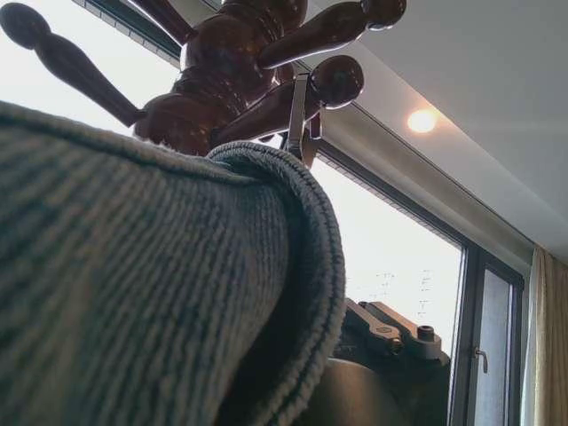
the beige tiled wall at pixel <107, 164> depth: not in this picture
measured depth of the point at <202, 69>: 27.8 cm
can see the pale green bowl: no
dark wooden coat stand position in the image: <240, 88>
